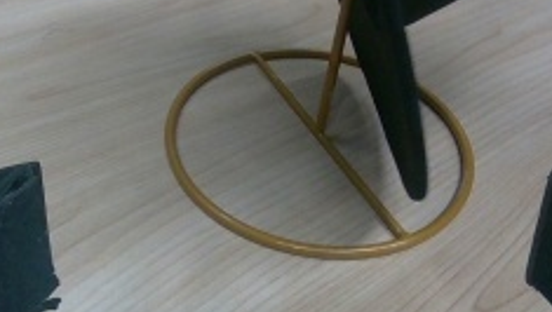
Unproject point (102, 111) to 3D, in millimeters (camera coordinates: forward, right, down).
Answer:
(269, -94, -24)

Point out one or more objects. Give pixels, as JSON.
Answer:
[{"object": "cap", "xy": [402, 29]}]

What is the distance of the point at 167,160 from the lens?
0.247 meters

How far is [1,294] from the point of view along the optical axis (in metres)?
0.071

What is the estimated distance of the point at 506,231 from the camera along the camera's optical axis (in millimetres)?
238

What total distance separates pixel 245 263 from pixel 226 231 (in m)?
0.019

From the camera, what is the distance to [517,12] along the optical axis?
0.401 metres

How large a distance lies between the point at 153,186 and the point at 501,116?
20.2 cm

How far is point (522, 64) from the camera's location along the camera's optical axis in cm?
34.7

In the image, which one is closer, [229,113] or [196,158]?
[196,158]

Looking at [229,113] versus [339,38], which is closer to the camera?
[339,38]

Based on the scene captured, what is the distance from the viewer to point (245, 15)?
1.178ft

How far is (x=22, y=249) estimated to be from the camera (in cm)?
7.7

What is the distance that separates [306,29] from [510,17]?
16.0 cm

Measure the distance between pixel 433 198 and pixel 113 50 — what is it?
20.6 centimetres

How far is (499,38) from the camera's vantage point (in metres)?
0.368

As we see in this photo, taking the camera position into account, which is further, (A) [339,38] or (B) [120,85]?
(B) [120,85]

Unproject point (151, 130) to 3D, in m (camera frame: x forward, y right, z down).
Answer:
(0.263, -0.065, -0.013)
